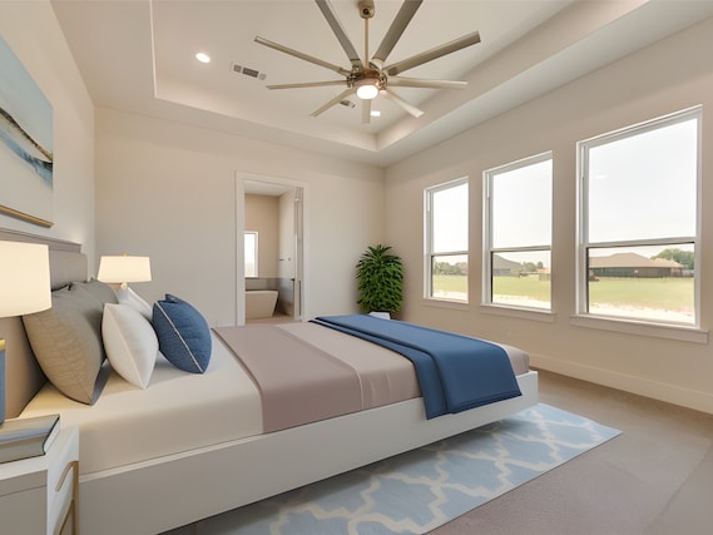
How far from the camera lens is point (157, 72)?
3856mm

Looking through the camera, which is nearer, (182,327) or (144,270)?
(182,327)

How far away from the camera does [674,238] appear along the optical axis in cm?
275

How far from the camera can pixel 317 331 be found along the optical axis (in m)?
2.93

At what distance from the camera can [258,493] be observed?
1493 mm

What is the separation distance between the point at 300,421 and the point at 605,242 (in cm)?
330

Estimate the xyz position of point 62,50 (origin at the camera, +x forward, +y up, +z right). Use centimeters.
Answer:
(275, 169, -229)

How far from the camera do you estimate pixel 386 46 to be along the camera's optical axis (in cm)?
226

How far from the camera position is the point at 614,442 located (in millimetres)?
2089

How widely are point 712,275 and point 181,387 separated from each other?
368 centimetres

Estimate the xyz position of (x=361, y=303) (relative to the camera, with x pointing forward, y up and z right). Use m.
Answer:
(5.86, -0.62, 0.10)

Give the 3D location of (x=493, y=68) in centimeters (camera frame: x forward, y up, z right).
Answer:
(350, 208, 143)

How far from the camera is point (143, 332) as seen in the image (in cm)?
170

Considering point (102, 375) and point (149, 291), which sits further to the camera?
point (149, 291)

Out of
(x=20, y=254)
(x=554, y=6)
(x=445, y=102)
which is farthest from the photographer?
(x=445, y=102)

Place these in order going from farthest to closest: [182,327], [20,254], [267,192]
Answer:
[267,192], [182,327], [20,254]

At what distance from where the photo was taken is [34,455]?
97cm

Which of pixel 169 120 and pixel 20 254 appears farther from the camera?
pixel 169 120

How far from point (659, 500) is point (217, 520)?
2.06m

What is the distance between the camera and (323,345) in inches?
94.6

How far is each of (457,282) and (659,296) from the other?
2.39 metres

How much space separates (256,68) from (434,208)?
3.13 meters

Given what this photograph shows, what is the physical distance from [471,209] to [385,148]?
172 centimetres
